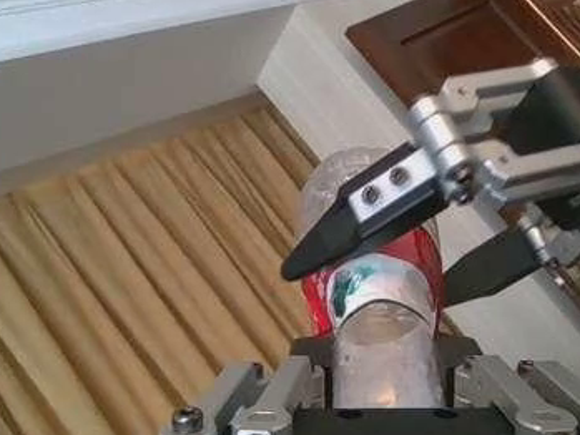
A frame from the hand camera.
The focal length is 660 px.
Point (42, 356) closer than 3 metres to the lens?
Yes.

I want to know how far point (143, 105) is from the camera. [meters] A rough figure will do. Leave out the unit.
2.4

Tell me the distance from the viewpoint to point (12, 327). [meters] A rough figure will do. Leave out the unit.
2.2

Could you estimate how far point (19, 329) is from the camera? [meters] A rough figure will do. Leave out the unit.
2.2

